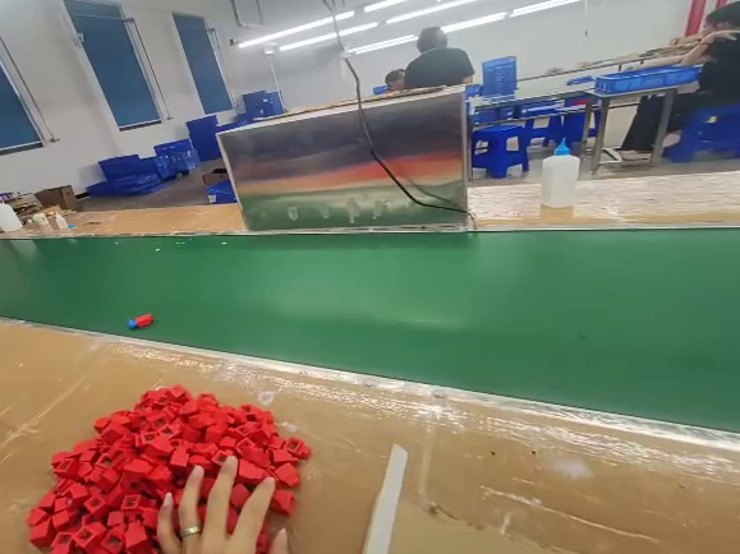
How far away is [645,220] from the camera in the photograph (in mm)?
1154

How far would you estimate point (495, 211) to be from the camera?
3.962ft

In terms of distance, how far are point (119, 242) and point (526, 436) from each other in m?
1.390

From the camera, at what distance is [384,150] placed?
3.195 feet

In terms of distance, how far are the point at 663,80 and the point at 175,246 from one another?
3936mm

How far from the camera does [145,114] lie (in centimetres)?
655.6

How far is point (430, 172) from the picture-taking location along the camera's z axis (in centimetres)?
102.0

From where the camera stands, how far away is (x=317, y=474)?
0.460 meters

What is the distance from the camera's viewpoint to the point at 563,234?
4.649 ft

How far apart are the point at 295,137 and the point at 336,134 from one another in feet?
0.323

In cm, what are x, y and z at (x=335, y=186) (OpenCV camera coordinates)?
(-8.8, -31.0, 106.1)

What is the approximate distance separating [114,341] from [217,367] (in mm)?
251

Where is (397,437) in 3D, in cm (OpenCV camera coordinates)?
(2.2, 23.2, 50.7)

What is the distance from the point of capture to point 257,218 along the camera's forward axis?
1165 millimetres

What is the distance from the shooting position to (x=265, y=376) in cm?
60.6

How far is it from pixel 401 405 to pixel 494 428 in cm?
9.5

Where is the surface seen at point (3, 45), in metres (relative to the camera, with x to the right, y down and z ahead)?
(-4.909, -4.280, 4.039)
